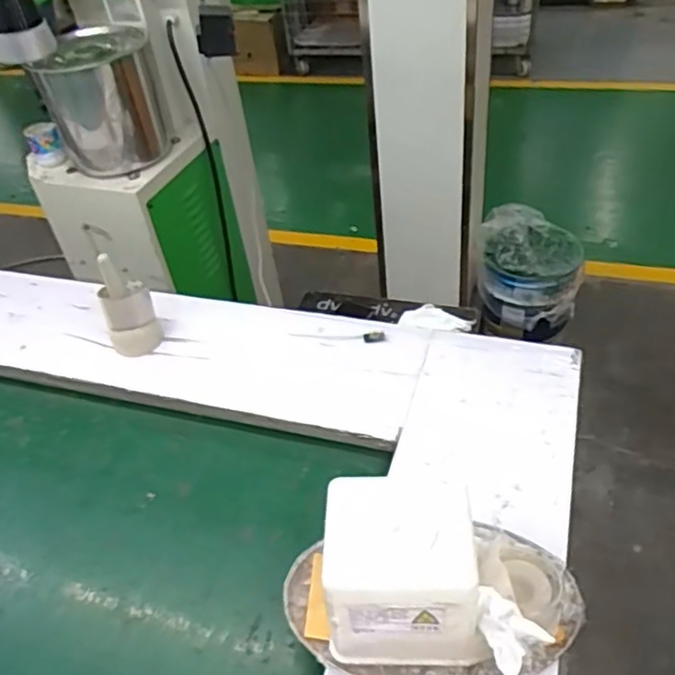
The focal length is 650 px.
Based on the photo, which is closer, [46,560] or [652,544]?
[46,560]

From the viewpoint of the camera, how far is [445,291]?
6.701 feet

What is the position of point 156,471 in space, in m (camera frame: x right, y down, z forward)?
(-0.286, 0.211, 1.025)

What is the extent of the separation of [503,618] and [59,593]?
61.0 cm

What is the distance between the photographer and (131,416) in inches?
43.31

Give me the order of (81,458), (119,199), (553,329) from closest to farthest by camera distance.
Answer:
(81,458)
(119,199)
(553,329)

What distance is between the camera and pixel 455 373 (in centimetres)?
103.7

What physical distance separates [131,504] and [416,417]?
0.456 metres

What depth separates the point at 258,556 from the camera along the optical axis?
0.893 m

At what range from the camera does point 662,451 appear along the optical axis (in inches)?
69.08

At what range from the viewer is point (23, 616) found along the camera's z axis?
87.6cm

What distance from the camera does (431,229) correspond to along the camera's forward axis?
1.944 meters

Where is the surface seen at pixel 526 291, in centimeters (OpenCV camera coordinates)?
(56.7, -13.9, 194.5)

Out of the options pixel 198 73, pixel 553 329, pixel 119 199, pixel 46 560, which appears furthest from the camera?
pixel 553 329

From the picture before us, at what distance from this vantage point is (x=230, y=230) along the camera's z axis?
1782 mm

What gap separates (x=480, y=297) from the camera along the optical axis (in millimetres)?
2121

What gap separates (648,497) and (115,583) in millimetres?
1341

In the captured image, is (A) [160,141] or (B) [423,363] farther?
(A) [160,141]

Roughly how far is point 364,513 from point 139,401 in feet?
1.870

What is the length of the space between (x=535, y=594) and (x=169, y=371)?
0.692 metres

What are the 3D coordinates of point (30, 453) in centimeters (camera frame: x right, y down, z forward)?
(-51.8, 19.7, 109.6)

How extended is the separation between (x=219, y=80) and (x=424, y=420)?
1.096m

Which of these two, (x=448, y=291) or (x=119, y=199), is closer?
(x=119, y=199)
